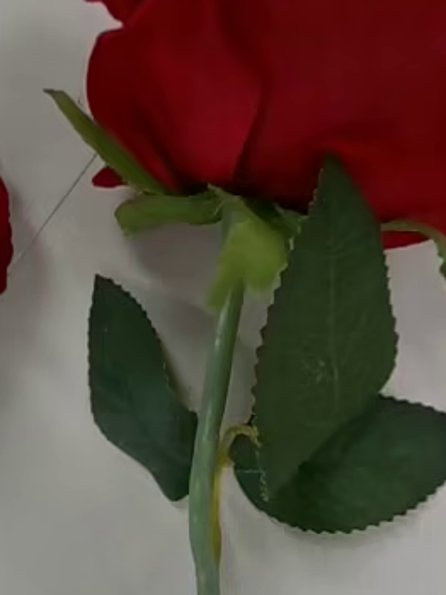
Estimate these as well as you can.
Question: Relative to the camera, is the spot at (194, 539) nearer than the spot at (203, 201)?
Answer: No.

Question: distance camera the spot at (421, 243)
A rough figure will do.
Answer: 6 inches.

Question: Find the distance between the spot at (388, 199) and the camera. A rough figure will do.
Answer: 5 inches.

